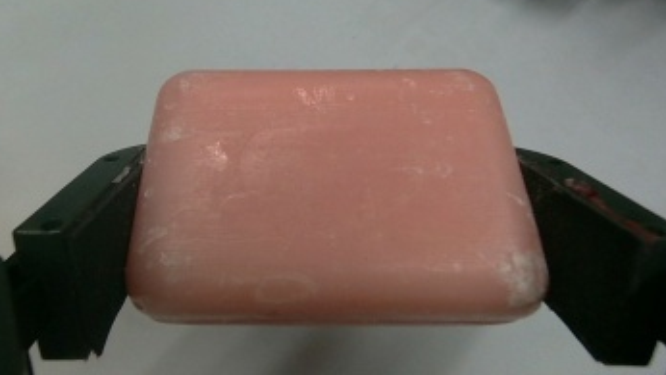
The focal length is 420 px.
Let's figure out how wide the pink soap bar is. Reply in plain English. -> Around 4.9 cm, I'd say.
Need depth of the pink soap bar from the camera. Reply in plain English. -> It's roughly 7.4 cm from the lens.
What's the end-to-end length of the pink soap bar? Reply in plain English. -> I'd guess 7.2 cm.
